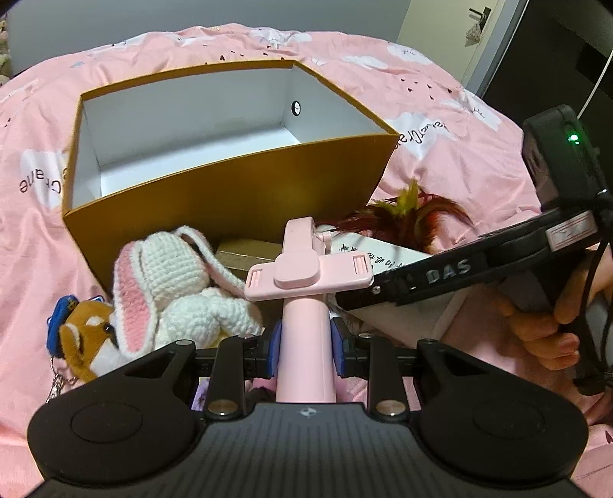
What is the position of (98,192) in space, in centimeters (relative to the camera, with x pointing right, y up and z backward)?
(-24.5, 7.4, -26.3)

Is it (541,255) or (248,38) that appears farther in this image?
(248,38)

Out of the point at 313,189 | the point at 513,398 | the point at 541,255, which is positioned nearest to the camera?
the point at 513,398

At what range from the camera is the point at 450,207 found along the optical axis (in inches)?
10.70

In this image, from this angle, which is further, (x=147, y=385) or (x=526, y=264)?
(x=526, y=264)

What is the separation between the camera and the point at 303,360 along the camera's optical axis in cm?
11.1

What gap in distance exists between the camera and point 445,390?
0.200 ft

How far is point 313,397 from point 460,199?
0.978 ft

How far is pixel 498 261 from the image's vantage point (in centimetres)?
11.5

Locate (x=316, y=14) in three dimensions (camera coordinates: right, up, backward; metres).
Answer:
(0.065, 1.817, -1.588)

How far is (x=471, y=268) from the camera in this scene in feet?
0.406

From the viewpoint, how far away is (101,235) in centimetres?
16.1

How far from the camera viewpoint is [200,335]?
14.4 cm

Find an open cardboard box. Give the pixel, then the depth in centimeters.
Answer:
[230, 199], 20.7 centimeters

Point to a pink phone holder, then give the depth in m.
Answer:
(307,268), 0.140 m

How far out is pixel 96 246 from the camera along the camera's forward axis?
165 millimetres

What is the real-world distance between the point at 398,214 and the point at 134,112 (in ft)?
1.082

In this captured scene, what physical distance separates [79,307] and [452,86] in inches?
35.68

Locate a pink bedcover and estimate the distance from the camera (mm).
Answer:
[460, 96], 582 mm

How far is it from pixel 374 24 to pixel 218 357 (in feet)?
8.873
